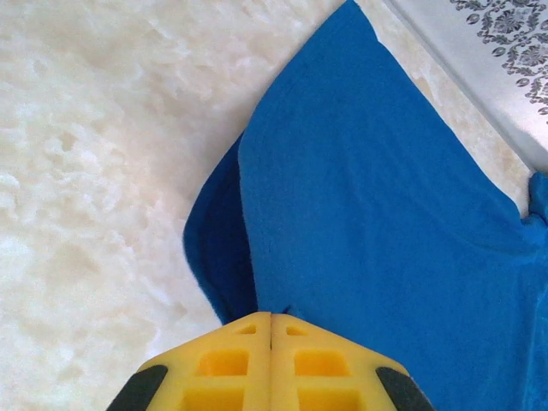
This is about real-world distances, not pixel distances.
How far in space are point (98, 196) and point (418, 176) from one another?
0.33 metres

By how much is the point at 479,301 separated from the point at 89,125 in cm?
46.1

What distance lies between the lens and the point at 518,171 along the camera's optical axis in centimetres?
50.3

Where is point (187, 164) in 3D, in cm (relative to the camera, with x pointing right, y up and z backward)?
(-6.5, 3.5, -27.5)

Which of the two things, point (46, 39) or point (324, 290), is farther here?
point (324, 290)

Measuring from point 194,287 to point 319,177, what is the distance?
152mm

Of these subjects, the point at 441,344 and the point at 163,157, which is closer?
the point at 163,157

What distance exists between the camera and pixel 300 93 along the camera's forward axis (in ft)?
1.07

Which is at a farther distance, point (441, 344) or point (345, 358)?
point (441, 344)

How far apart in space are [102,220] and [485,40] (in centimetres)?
50.9

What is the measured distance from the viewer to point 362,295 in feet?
1.08

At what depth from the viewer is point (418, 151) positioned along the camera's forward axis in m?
0.40

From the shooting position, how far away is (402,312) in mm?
351

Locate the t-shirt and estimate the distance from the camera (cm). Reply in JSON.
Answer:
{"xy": [377, 223], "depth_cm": 35.0}

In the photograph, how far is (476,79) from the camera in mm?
486

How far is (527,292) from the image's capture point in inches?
18.07

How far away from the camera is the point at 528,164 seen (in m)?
0.53

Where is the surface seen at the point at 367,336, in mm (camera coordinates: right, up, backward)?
(96, -124, -324)
